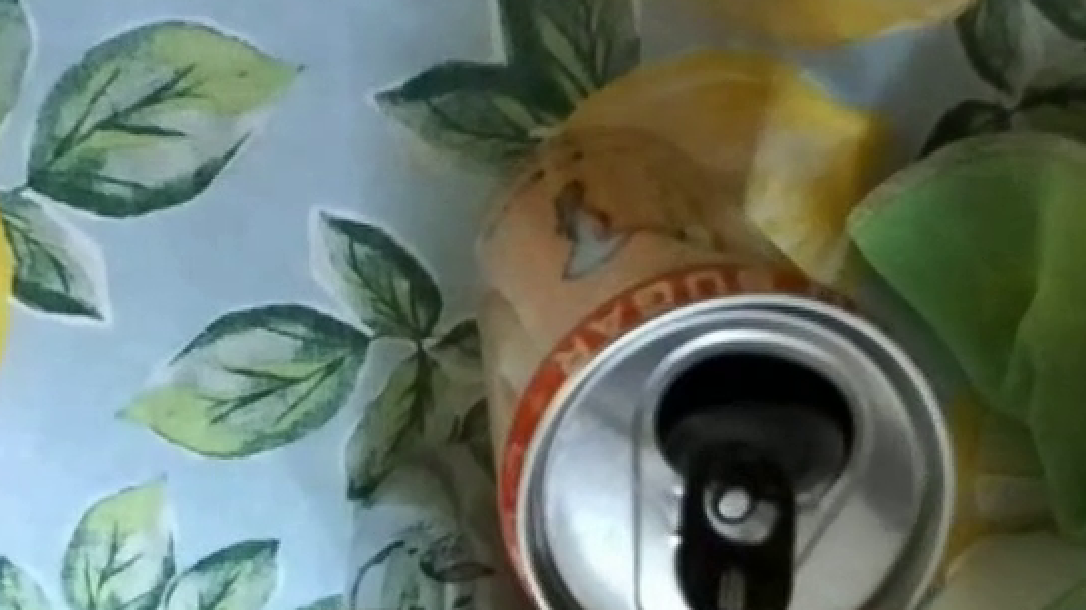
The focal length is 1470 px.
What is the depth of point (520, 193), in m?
0.272
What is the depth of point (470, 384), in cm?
32.6
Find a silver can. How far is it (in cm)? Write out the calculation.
Location: (727, 462)
Edges: (514, 544), (951, 456)
Apparent size = √((951 - 514)² + (544 - 456)²) = 446 px
True size ≈ 5.3 cm
Depth = focal length × true size / apparent size = 1470 × 5.3 / 446 = 17.5 cm
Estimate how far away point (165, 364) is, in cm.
32.1
